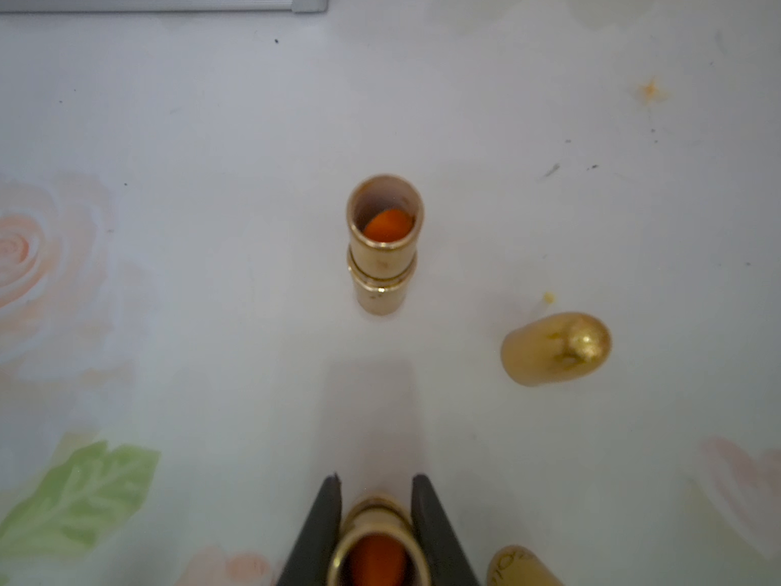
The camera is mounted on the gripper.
sensor-to-smooth gold bullet-shaped cap @ (557, 348) distance: 9.3 cm
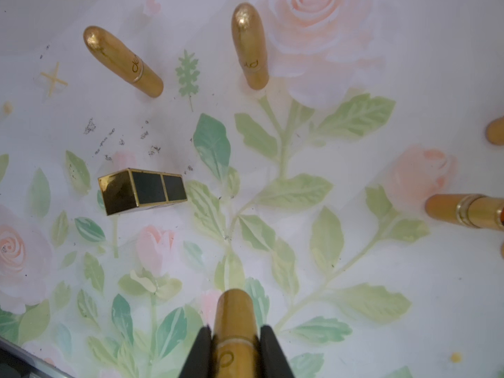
sensor-to-gold lipstick tube @ (105, 45) distance: 14.5 cm
